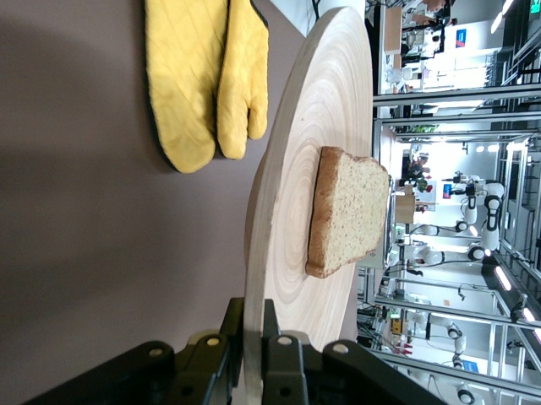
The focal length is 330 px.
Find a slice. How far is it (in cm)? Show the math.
Position in the image: (352, 185)
Endpoints: (343, 265), (356, 157)
Size in the image = sqrt((356 - 343)^2 + (265 - 157)^2) = 109 px
Physical size: about 9.1 cm
Depth = focal length * physical size / size in the image = 330 * 9.1 / 109 = 27.6 cm
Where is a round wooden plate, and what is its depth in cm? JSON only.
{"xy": [325, 105], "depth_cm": 24.0}
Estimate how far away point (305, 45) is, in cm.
15.3
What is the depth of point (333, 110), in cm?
25.5
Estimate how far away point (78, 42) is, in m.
0.250
